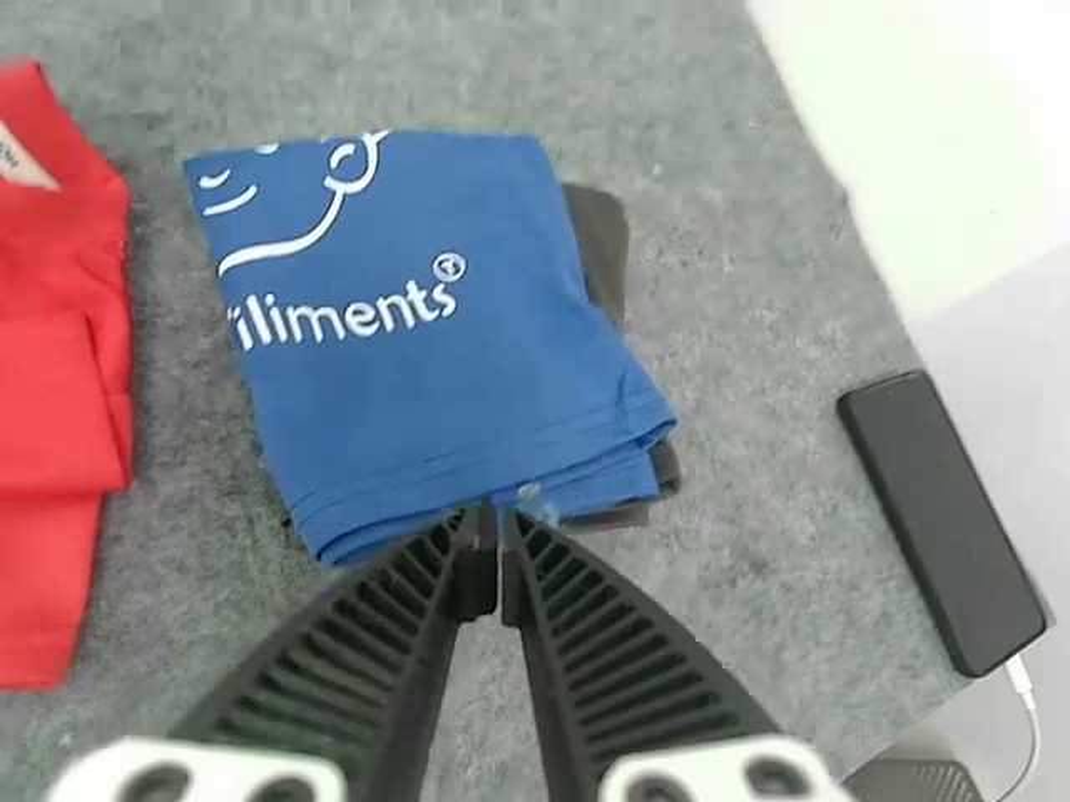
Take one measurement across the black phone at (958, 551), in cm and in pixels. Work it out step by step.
Actual size: about 16.4 cm
Edges: (881, 380), (1007, 657)
Size in pixels = sqrt((1007 - 881)^2 + (657 - 380)^2) = 304 px
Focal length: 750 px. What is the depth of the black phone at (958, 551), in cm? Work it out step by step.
Depth = focal length * actual size / size in pixels = 750 * 16.4 / 304 = 40.5 cm
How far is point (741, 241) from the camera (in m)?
0.444
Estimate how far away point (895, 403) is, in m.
0.441
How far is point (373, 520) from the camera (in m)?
0.237
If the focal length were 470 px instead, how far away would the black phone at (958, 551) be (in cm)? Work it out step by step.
Depth = focal length * actual size / size in pixels = 470 * 16.4 / 304 = 25.4 cm
